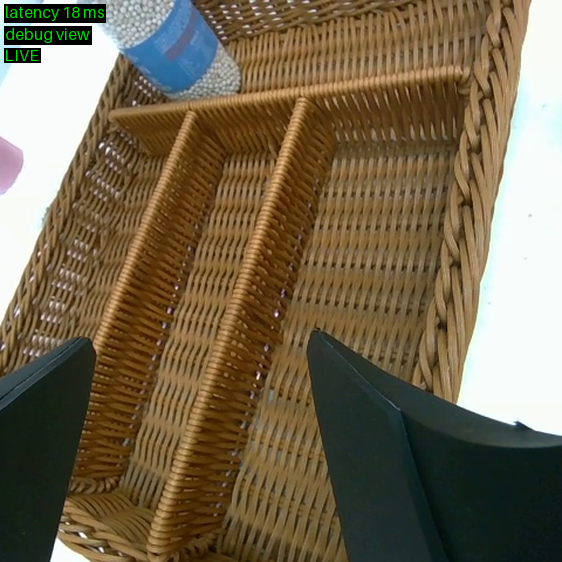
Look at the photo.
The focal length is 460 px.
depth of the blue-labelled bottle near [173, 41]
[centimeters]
around 30.9 centimetres
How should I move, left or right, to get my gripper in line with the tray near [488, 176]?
right
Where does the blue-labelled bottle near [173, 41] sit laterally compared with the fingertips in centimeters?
left by 2.2 centimetres
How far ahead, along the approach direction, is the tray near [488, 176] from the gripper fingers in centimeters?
around 7.4 centimetres
